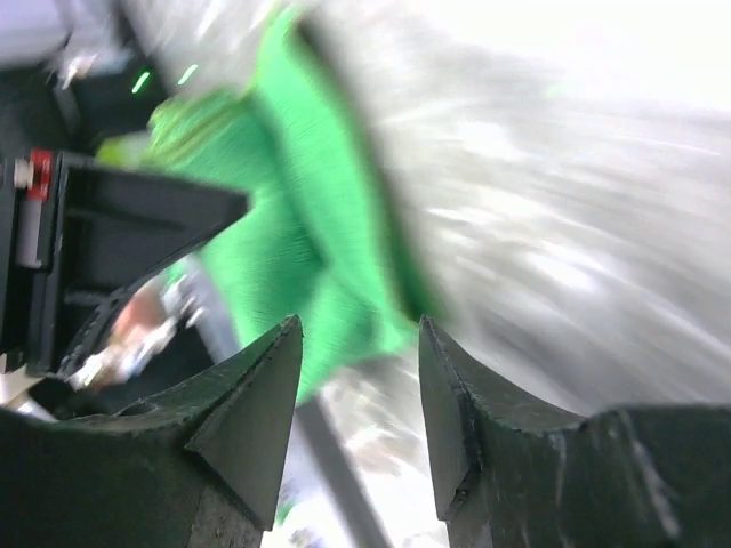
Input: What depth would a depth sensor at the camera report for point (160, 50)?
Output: about 15.6 inches
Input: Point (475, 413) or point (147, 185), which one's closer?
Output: point (475, 413)
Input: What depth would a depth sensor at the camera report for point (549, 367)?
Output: about 5.3 inches
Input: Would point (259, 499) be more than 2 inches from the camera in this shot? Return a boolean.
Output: true
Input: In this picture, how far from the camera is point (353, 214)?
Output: about 6.9 inches
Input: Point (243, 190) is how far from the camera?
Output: about 8.0 inches
